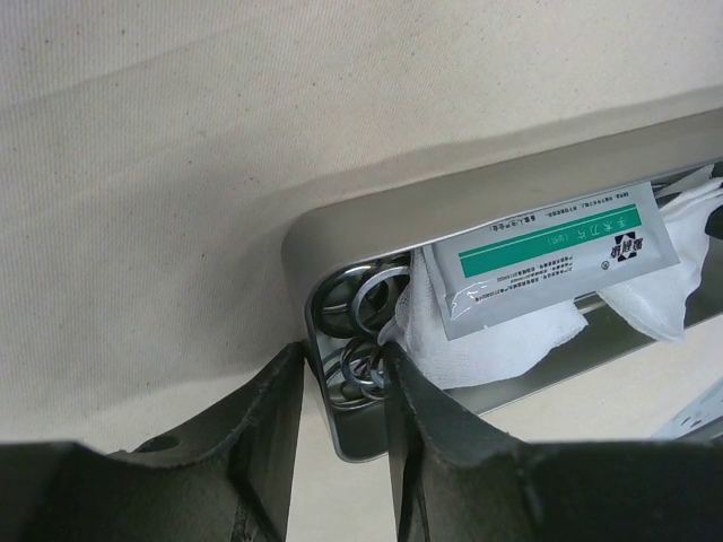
<question>How far off is the green strip @ (x=493, y=256) from the hand's fingertips, in inches?</question>
<answer>2.2 inches</answer>
